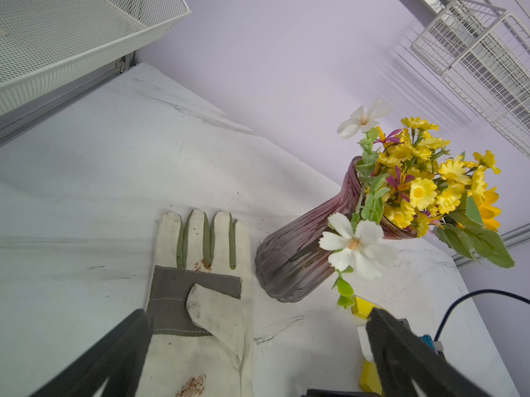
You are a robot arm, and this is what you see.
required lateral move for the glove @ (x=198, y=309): left
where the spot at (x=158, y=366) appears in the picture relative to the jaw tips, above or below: below
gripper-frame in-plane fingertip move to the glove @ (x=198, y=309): left: 0.079 m / down: 0.154 m
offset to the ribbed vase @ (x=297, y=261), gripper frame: right: 0.048 m / down: 0.121 m / forward: 0.168 m
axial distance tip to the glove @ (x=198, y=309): 0.125 m
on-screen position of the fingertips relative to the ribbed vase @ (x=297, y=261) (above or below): below
